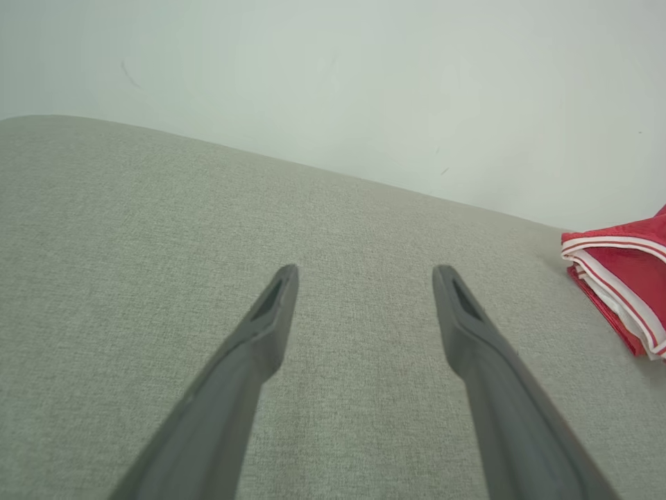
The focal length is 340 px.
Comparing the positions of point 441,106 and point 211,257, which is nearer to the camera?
point 211,257

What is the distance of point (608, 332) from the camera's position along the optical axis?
32.3 cm

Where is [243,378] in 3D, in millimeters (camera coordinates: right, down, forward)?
(-18, 26, 72)

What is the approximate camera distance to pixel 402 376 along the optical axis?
0.224 meters

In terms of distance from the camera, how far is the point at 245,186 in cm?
35.9

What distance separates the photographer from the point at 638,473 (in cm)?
21.6

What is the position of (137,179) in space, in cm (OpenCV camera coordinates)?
(-18.0, -6.5, 32.2)

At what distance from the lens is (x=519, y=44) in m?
0.542

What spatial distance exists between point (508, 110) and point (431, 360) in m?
0.562

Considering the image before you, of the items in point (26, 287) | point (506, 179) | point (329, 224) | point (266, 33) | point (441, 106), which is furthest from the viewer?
point (506, 179)

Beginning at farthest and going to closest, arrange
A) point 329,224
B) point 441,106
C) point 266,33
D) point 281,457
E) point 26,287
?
point 441,106 > point 266,33 > point 329,224 > point 26,287 > point 281,457

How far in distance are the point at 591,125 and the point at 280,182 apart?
0.648m

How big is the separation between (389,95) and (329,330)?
481 millimetres

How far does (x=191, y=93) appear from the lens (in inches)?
22.11

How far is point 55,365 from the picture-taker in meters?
0.181

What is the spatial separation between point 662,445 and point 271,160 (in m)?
0.486

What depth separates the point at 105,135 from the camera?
0.387 meters

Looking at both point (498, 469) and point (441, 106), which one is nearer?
point (498, 469)

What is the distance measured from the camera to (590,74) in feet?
1.888

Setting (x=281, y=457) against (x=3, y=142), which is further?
(x=3, y=142)

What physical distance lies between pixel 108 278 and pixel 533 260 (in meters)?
0.427

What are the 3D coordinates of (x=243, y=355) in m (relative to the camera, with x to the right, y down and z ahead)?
(-0.019, 0.023, 0.076)

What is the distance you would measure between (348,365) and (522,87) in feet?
2.020
